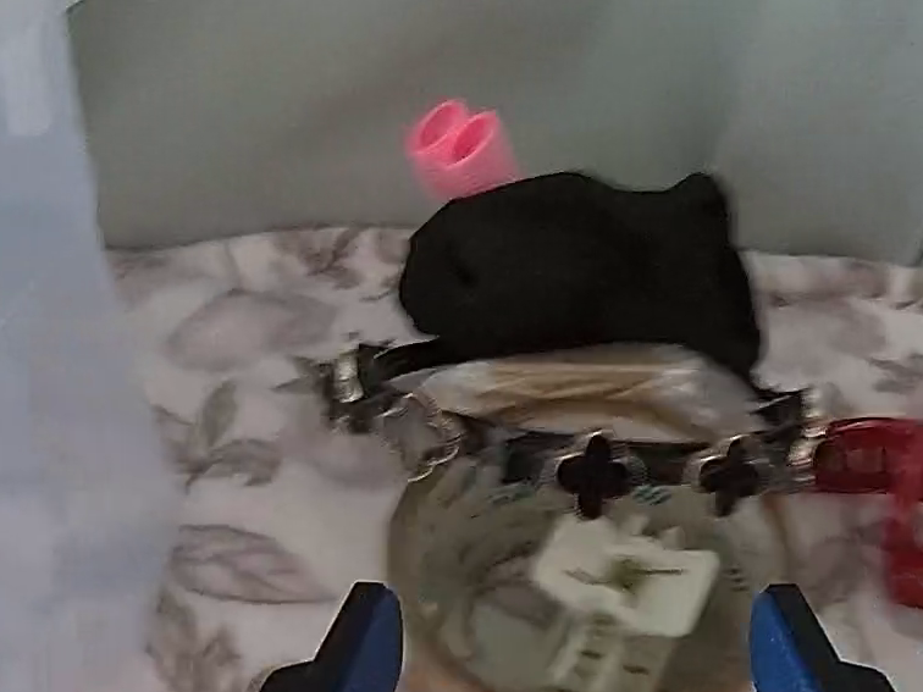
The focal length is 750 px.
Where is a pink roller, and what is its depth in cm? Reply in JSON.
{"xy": [459, 155], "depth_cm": 19.6}
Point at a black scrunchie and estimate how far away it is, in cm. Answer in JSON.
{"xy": [575, 289], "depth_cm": 17.9}
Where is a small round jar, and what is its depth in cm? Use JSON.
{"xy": [587, 668], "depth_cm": 13.6}
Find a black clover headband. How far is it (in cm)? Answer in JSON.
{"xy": [575, 454], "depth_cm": 13.5}
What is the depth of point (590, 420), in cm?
16.3
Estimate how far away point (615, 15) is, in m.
0.238
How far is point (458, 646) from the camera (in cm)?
13.4
